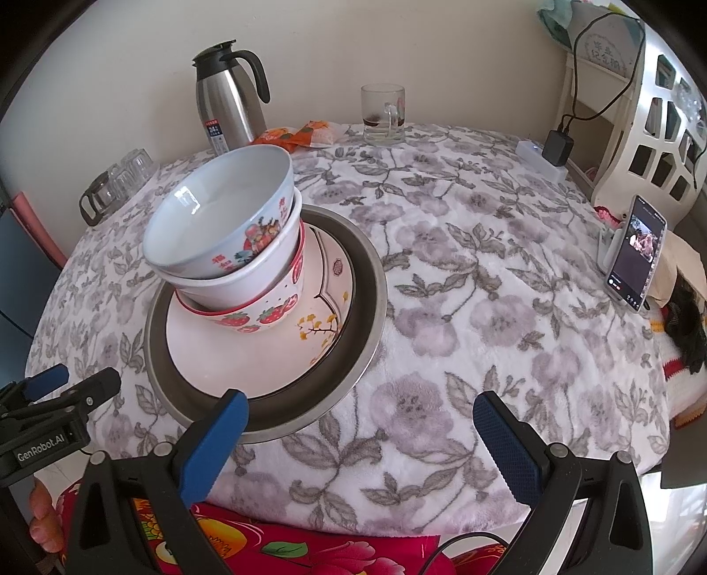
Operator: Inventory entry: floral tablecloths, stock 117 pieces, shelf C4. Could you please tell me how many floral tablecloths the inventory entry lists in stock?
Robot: 117 pieces
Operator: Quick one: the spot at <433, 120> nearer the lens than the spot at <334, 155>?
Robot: no
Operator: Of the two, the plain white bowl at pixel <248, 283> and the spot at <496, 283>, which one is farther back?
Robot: the spot at <496, 283>
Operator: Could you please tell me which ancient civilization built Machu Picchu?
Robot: Machu Picchu was built by the Inca civilization in the 15th century.
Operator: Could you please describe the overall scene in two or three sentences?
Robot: A table covered with a floral cloth holds several household items, including stacked bowls, a metal flask, some glassware and a lit phone. Black gripper fingers with blue pads reach in from the bottom of the view. A pale wall stands behind the table, and a white chair is at the right.
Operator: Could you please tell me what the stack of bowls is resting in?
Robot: The stack of bowls is resting in a wide decorated dish, which sits in a round metal tray.
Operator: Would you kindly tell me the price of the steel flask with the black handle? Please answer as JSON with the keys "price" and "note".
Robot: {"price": null, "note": "The price cannot be told from the photo."}
